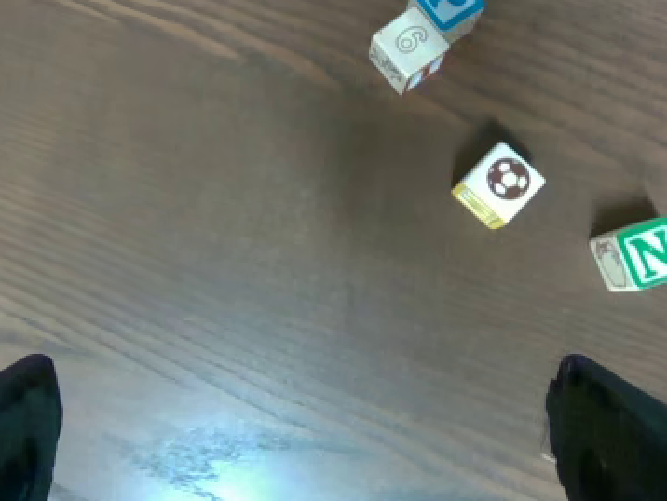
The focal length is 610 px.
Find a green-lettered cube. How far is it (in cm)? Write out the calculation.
Pixel: (639, 254)
Endpoints: (630, 225), (651, 287)
Span in the image = sqrt((651 - 630)**2 + (287 - 225)**2) = 65 px
Physical span ~ 3.1 cm
Depth = focal length * physical span / span in the image = 610 * 3.1 / 65 = 29.1 cm
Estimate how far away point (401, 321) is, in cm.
31.8
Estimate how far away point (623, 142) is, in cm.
33.3
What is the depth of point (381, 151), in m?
0.337
